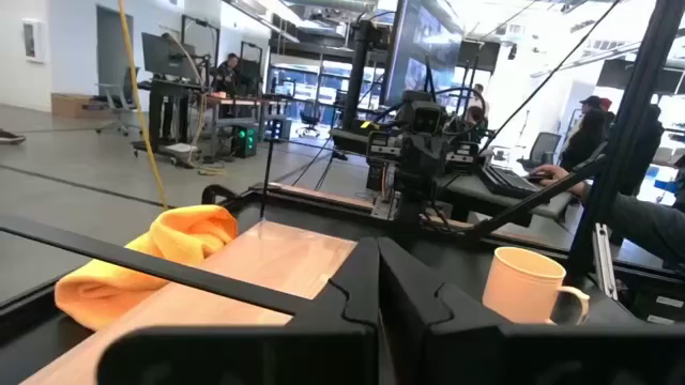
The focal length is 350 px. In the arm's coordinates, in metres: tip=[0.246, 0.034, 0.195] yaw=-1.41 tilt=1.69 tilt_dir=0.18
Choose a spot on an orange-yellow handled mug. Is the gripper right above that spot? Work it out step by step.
Orange-yellow handled mug: pixel (524, 282)
Spot straight below the gripper: below the image
Gap right in the image ≈ 0.214 m
Gap up in the image ≈ 0.260 m
Image right, in the arm's axes = (cos(yaw), sin(yaw)) = (cos(-1.41), sin(-1.41)) = (0.160, -0.987)
Image up, in the arm's axes = (-sin(yaw), cos(yaw)) = (0.987, 0.160)
Move = gap right × image right + gap up × image up = 0.214 × (0.160, -0.987) + 0.260 × (0.987, 0.160) = (0.291, -0.170) m
New position = tip + move = (0.246, 0.034) + (0.291, -0.170) = (0.537, -0.136) m
Distance to move = √(0.291² + (-0.170)²) = 0.337 m
Lined up (within 0.02 m)? 0.337 ≥ 0.02, so no
